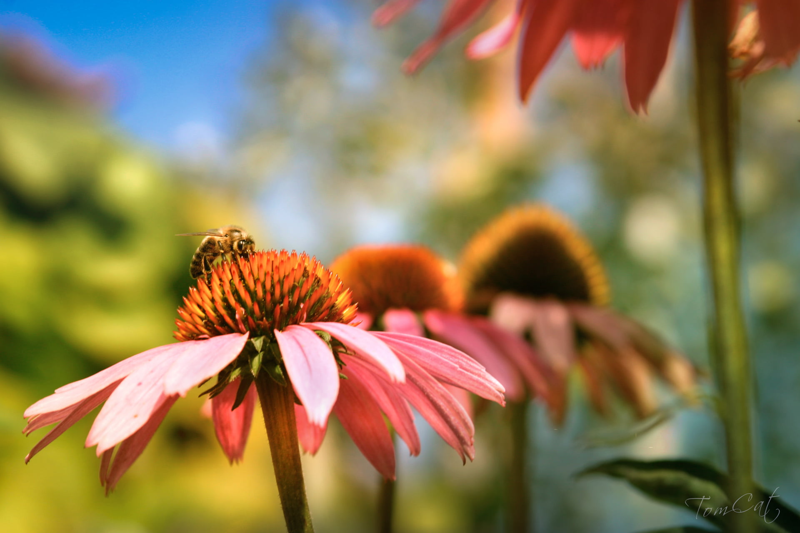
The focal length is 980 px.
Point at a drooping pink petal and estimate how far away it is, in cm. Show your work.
Position in the image: (96, 381)
Endpoints: (22, 414), (179, 343)
Span in the image = √((179 − 22)² + (414 − 343)²) = 172 px
True span ≈ 2.6 cm
Distance from the camera = focal length × true span / span in the image = 980 × 2.6 / 172 = 14.8 cm
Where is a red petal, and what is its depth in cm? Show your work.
Position in the image: (365, 424)
Endpoints: (342, 368), (392, 479)
Span in the image = √((392 − 342)² + (479 − 368)²) = 122 px
True span ≈ 2.1 cm
Distance from the camera = focal length × true span / span in the image = 980 × 2.1 / 122 = 16.9 cm
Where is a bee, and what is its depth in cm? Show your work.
Position in the image: (218, 247)
Endpoints: (189, 265), (249, 233)
Span in the image = √((249 − 189)² + (265 − 233)²) = 68 px
True span ≈ 1.4 cm
Distance from the camera = focal length × true span / span in the image = 980 × 1.4 / 68 = 20.2 cm
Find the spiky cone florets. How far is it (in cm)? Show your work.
Position in the image: (262, 296)
Endpoints: (178, 309), (342, 285)
Span in the image = √((342 − 178)² + (309 − 285)²) = 166 px
True span ≈ 2.9 cm
Distance from the camera = focal length × true span / span in the image = 980 × 2.9 / 166 = 17.1 cm
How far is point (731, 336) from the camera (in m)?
0.150
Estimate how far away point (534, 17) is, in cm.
18.8
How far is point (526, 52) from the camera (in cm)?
18.8
